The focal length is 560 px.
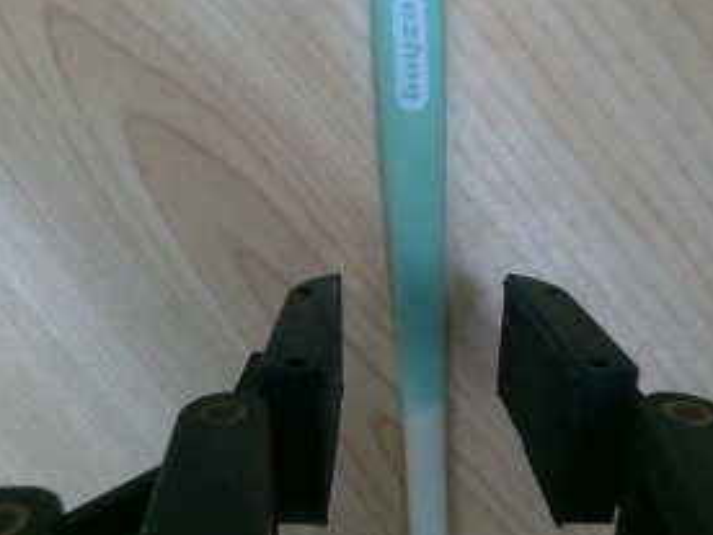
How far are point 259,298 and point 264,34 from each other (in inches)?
2.32

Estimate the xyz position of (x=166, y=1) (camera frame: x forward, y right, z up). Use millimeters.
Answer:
(127, -42, 59)

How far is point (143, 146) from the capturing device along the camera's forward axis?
5.09 inches

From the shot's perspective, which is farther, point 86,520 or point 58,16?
point 58,16

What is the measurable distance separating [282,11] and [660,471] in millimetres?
115

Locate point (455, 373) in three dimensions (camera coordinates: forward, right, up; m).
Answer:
(0.130, 0.023, -0.025)

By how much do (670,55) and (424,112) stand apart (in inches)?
2.23

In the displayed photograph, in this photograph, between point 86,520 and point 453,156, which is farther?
point 453,156

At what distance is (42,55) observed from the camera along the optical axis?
12.9cm

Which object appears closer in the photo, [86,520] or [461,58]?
[86,520]

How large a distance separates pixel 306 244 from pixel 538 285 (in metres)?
0.06

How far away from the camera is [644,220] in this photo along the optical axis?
0.412 ft

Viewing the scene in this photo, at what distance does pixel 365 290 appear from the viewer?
130mm

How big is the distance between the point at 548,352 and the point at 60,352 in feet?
0.36

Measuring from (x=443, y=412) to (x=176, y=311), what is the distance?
0.216ft

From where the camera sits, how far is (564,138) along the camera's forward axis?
12.5 cm

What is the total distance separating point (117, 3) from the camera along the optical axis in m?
0.13

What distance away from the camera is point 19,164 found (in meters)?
0.13

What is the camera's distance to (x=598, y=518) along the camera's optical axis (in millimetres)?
75

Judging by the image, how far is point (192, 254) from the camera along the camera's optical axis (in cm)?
13.1

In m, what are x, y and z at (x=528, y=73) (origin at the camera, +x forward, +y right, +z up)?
(0.125, 0.038, 0.043)
